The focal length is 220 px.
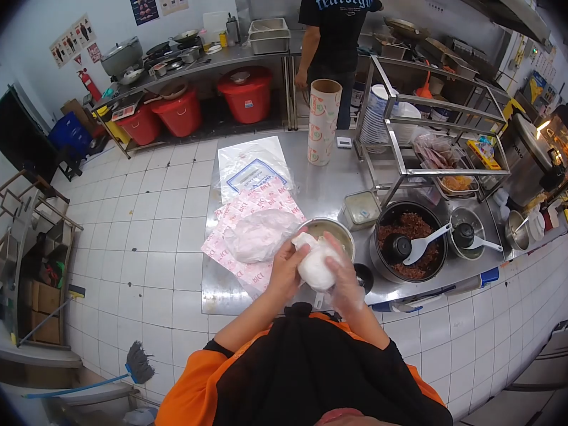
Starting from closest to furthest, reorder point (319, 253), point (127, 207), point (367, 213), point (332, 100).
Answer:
point (319, 253) < point (332, 100) < point (367, 213) < point (127, 207)

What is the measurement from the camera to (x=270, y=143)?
0.845 meters

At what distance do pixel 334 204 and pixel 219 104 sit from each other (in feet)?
5.119

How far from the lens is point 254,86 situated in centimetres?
162.8

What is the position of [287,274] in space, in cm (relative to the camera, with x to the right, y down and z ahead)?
(0.7, 11.6, 39.9)

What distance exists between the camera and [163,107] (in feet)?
5.390

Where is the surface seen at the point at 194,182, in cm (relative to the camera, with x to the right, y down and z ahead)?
(-81.4, -27.3, 184.8)

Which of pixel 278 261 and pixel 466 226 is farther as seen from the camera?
pixel 466 226

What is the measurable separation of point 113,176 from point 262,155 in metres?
2.343

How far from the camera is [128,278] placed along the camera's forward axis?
1482 mm

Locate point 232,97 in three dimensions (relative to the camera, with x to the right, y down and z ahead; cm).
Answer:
(-45.6, -102.0, 170.2)

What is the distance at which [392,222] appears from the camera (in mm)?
655

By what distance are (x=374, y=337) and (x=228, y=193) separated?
2.027ft

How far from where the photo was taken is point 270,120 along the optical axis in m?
2.134

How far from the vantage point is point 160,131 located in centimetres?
190.6

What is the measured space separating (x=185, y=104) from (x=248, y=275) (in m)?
1.783

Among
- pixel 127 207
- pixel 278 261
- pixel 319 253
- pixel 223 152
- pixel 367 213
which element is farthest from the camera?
pixel 127 207

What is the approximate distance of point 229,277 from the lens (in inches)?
24.25

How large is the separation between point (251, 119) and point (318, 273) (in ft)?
6.210

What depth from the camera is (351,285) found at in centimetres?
36.5

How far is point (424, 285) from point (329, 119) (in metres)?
0.598

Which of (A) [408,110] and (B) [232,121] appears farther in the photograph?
(B) [232,121]

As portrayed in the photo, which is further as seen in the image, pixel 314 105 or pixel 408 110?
pixel 408 110
